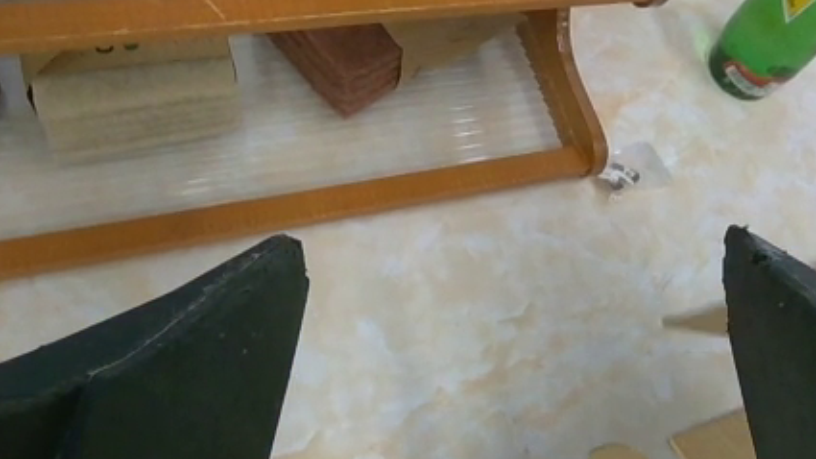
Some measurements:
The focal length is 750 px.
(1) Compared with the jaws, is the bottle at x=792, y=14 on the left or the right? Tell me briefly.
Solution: For alignment with the bottle at x=792, y=14, the direction of travel is right.
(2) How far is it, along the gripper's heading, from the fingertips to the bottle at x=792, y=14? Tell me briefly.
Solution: The approach depth from the fingertips to the bottle at x=792, y=14 is about 13.3 inches.
